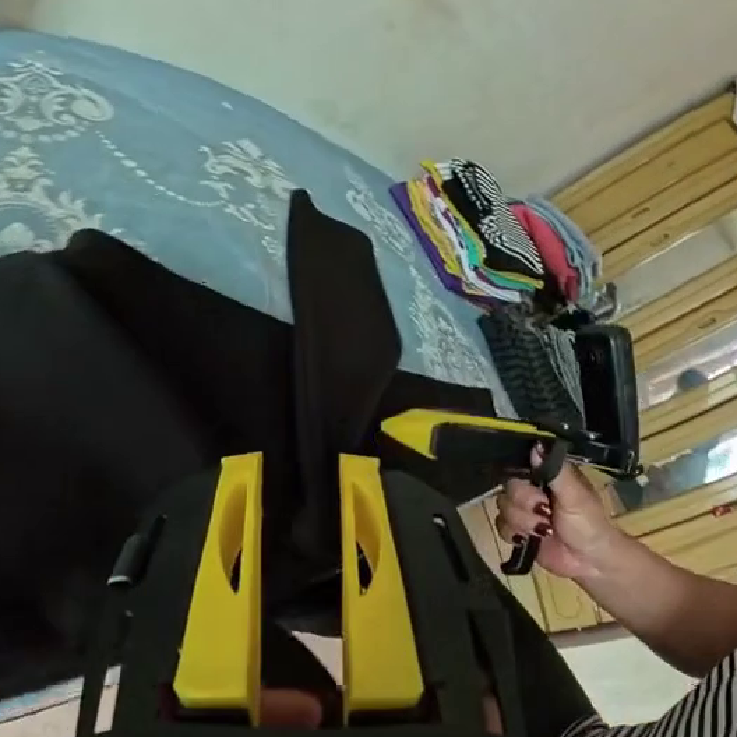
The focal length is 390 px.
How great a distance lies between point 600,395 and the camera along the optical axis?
27.2 centimetres

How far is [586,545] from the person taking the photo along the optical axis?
0.262 m

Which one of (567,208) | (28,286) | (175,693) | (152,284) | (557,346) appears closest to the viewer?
(175,693)

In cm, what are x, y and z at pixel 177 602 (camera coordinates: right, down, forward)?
(-3.7, 4.5, 6.2)

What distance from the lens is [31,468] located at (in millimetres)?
132

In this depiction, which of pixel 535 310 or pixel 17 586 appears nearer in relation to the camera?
pixel 17 586

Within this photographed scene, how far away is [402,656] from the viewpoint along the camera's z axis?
2.32 inches

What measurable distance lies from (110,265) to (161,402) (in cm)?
10.0

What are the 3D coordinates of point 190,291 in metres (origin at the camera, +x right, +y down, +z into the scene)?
(-0.123, -0.060, 0.265)

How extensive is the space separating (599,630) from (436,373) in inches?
54.61

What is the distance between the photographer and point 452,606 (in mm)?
71

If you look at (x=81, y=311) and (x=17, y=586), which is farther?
(x=81, y=311)

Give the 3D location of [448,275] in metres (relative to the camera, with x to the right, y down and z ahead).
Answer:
(0.180, -0.209, 0.888)

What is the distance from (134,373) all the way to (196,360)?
0.171 ft

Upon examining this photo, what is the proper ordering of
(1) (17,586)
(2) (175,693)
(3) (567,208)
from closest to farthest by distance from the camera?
(2) (175,693)
(1) (17,586)
(3) (567,208)

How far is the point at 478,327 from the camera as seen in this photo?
2.977 feet

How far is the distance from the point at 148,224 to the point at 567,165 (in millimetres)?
1527

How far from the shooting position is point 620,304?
1.307 metres

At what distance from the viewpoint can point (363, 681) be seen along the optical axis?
5.3cm

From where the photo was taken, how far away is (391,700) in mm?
51

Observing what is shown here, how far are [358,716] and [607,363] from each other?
0.927 ft

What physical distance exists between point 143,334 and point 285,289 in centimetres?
22.1

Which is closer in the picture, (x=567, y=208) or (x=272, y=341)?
(x=272, y=341)
